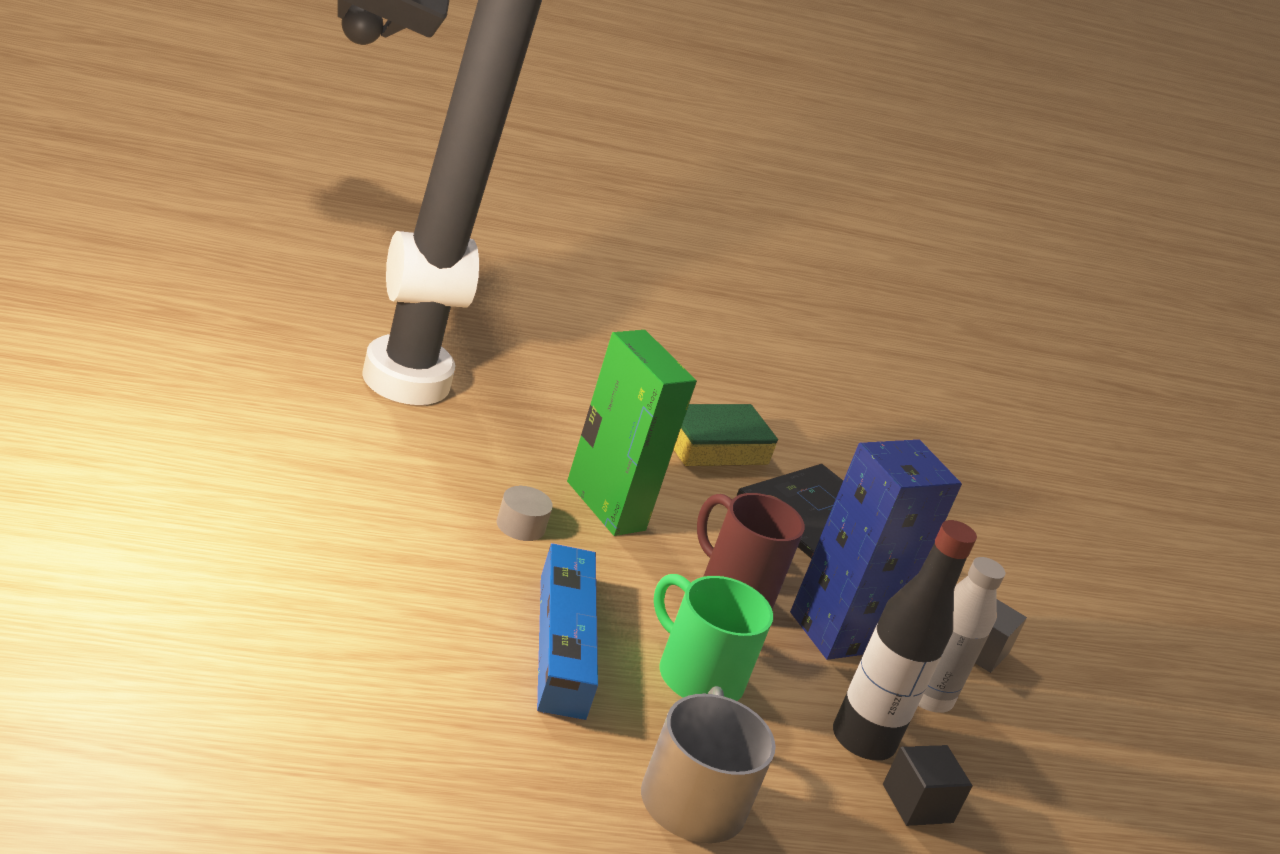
The mug at <748, 547> lies at roughly 1.52 metres from the camera.
Measured from the camera, the bottle at <966, 633> is 1.48 metres away.
The spot at <170, 830> is at a depth of 1.18 metres.
Measured from the camera, the cylinder at <524, 513> is 1.56 metres away.
As far as I can tell, the spot at <723, 813> is 1.30 metres from the camera.
